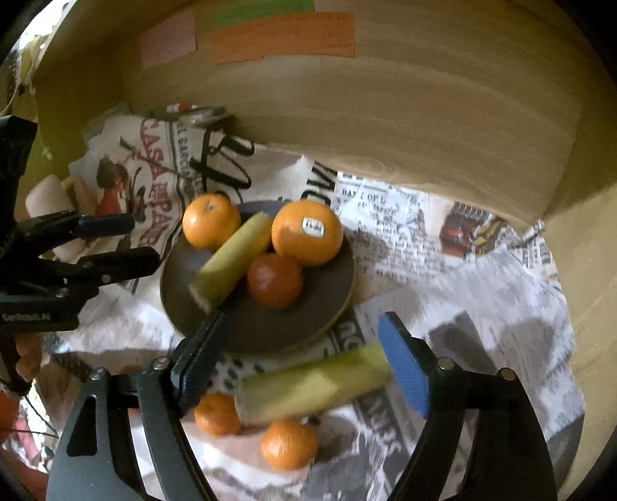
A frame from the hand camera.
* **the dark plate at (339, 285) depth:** 0.209 meters.
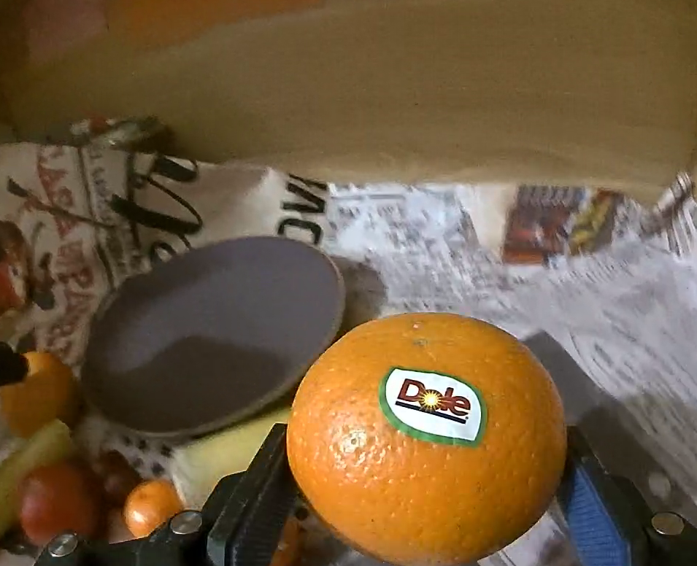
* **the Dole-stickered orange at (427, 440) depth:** 0.076 meters.
